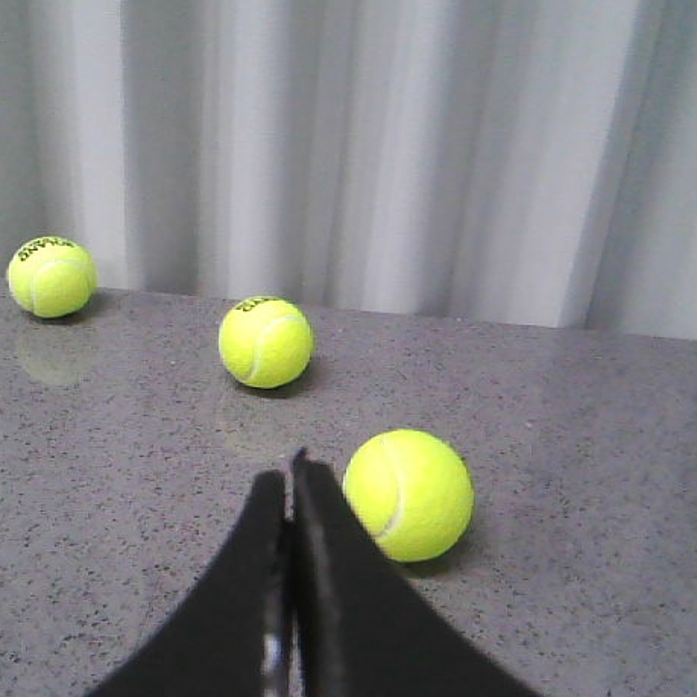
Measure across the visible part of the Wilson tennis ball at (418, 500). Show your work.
Physical span ≈ 6.5 cm
Endpoints: (372, 439), (452, 544)
Span in the image = √((452 - 372)² + (544 - 439)²) = 132 px
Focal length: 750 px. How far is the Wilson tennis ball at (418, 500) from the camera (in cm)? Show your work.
Distance = focal length · physical span / span in the image = 750 · 6.5 / 132 = 36.9 cm
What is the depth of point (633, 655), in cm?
35.2
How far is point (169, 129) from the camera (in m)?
0.65
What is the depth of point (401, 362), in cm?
60.4
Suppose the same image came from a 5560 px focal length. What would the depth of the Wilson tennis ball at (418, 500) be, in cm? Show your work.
Distance = focal length · physical span / span in the image = 5560 · 6.5 / 132 = 273.8 cm
